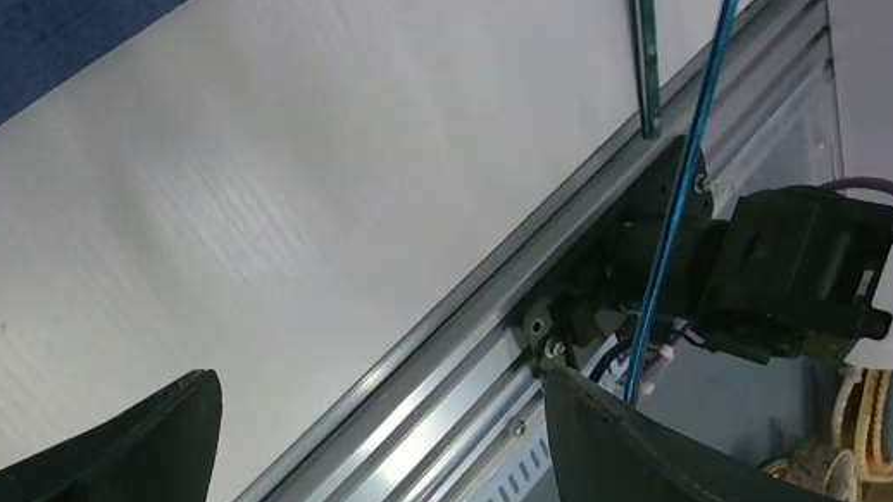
Find: distance between gripper tips and the point @ (645, 38).
approximately 0.352 m
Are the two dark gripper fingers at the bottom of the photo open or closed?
The gripper fingers are open.
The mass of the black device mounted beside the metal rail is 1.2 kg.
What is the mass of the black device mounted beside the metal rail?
The black device has a mass of 1.2 kg.
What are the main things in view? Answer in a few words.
White surface, metal rail, black device, blue rod, gripper fingers
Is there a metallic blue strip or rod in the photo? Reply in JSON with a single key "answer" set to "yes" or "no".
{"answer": "yes"}
